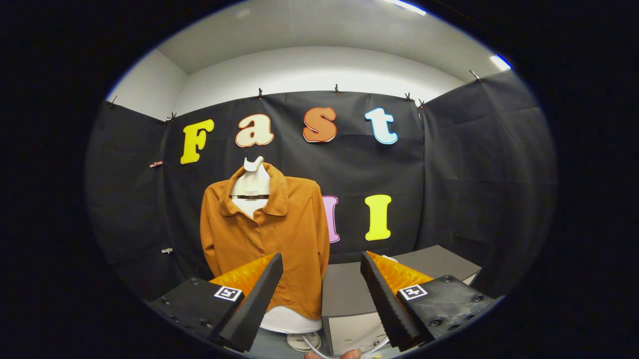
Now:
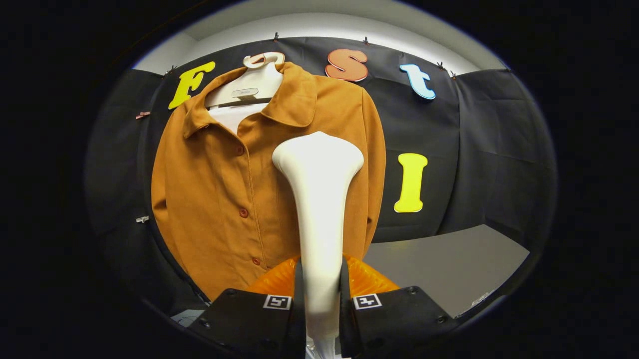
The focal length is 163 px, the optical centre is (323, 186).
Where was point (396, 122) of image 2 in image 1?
[362, 171]
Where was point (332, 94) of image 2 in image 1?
[296, 193]
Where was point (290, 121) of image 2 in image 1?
[277, 213]
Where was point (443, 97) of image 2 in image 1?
[406, 136]
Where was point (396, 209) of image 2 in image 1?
[367, 238]
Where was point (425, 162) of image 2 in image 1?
[389, 200]
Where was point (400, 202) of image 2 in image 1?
[369, 233]
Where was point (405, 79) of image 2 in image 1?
[369, 129]
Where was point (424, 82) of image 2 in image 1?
[387, 126]
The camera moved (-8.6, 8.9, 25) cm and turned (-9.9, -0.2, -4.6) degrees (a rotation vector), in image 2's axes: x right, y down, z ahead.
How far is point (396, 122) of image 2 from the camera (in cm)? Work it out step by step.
Same point in image 1: (362, 171)
Lens distortion: too large to triangulate
Estimated depth ≈ 60.2 cm
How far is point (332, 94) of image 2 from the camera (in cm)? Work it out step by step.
Same point in image 1: (296, 193)
Lens distortion: too large to triangulate
Estimated depth ≈ 19.9 cm
